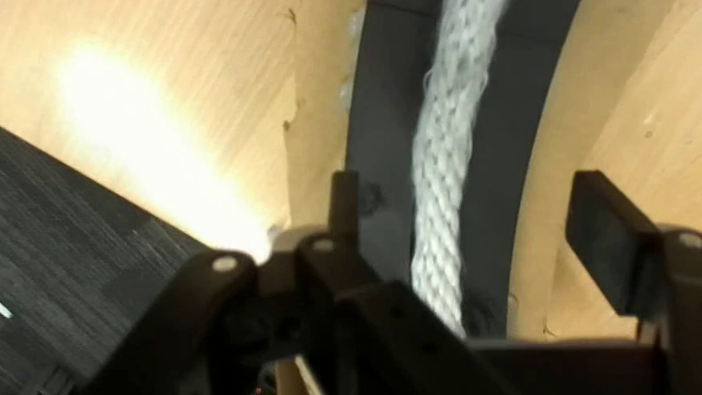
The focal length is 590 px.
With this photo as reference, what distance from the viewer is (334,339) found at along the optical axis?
0.316 feet

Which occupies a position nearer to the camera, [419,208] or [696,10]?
[419,208]

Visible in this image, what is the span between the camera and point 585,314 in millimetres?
317

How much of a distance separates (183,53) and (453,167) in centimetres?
14.0

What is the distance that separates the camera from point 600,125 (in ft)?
0.705

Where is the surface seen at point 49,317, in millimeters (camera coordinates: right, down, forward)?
(-702, 281, 1404)

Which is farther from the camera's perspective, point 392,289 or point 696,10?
point 696,10

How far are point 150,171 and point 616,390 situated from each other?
250 mm

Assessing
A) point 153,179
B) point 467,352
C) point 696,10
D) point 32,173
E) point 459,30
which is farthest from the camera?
point 32,173

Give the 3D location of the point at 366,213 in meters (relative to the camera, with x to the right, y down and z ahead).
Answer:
(0.006, 0.006, 0.209)

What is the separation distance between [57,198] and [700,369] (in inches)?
54.00

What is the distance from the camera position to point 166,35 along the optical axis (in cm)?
26.2

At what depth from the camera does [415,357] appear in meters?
0.083

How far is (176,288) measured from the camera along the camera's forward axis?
0.354 ft

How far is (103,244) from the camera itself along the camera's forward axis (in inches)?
51.91

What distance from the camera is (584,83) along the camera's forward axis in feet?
0.684
